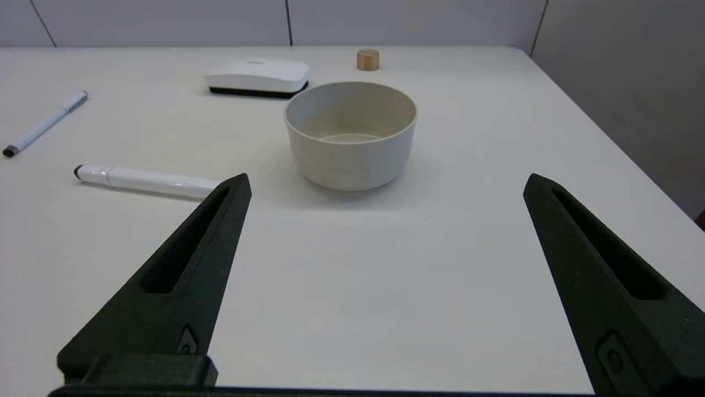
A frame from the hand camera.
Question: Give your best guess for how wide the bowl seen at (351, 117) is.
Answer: Close to 0.092 m.

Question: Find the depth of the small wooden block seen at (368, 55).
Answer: 0.481 m.

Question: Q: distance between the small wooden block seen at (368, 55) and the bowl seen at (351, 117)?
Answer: 0.186 m

